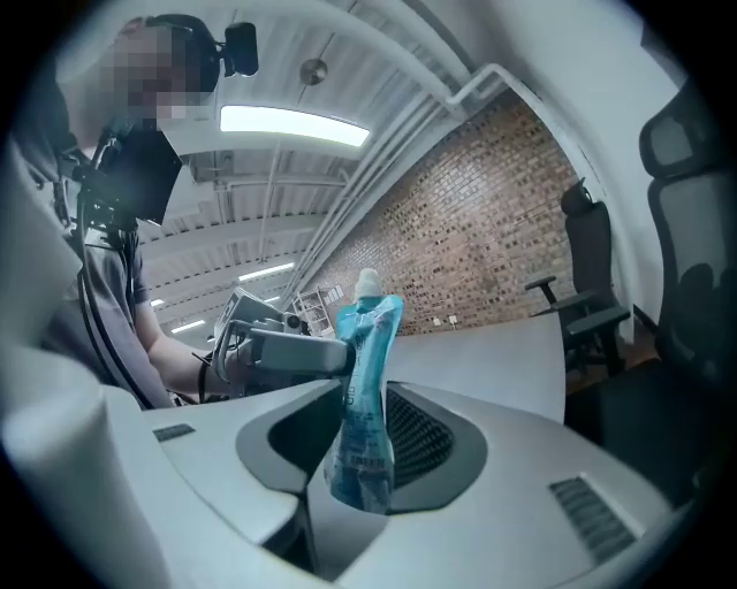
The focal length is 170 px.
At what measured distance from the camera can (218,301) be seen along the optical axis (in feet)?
14.55

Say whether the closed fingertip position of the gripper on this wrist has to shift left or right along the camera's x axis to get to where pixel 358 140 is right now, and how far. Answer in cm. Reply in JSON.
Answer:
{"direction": "left", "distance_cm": 8.5}

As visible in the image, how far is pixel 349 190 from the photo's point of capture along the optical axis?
2.19 meters

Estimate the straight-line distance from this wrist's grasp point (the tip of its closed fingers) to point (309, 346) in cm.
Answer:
4.3

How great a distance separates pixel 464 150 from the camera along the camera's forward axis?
1377 millimetres

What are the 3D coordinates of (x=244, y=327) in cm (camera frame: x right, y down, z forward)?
(-12.7, 3.6, 15.2)

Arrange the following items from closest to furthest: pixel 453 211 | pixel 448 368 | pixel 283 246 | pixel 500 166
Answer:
pixel 448 368, pixel 500 166, pixel 453 211, pixel 283 246

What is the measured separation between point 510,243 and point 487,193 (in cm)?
54.5

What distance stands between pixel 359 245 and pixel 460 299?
192.9 cm

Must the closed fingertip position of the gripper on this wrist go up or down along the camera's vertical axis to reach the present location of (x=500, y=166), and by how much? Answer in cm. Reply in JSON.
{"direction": "up", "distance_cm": 126.8}

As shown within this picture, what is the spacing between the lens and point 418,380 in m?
0.47

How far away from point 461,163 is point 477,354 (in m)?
1.98

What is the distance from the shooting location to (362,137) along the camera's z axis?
4.001 ft

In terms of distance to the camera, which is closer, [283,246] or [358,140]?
[358,140]

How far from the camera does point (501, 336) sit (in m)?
0.47

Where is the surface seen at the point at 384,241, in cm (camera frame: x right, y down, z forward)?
(23.3, -79.5, 261.8)

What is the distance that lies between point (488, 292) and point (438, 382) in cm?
171.1

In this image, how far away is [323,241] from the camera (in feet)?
11.19

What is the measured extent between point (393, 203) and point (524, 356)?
2.42m

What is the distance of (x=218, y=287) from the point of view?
4.00 metres

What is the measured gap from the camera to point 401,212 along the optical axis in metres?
2.23

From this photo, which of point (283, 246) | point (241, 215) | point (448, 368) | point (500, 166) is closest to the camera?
point (448, 368)

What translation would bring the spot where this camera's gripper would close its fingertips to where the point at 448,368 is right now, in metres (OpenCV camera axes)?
(0.239, 0.172, 0.349)

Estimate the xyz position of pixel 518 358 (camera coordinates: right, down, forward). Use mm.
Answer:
(365, 162, 328)

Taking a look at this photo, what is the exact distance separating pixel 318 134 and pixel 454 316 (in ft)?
7.86

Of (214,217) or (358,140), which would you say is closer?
(358,140)

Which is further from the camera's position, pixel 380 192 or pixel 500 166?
pixel 380 192
